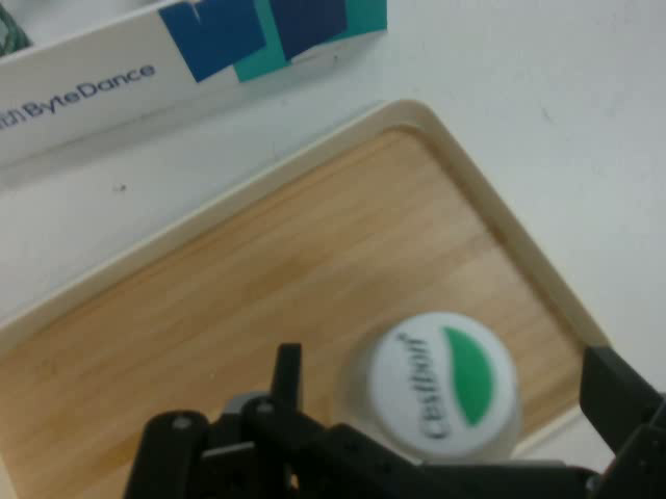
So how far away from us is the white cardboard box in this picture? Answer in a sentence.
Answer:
From the viewpoint of this photo, the white cardboard box is 34.4 cm away.
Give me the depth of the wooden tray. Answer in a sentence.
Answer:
The range from the camera to the wooden tray is 35.0 cm.
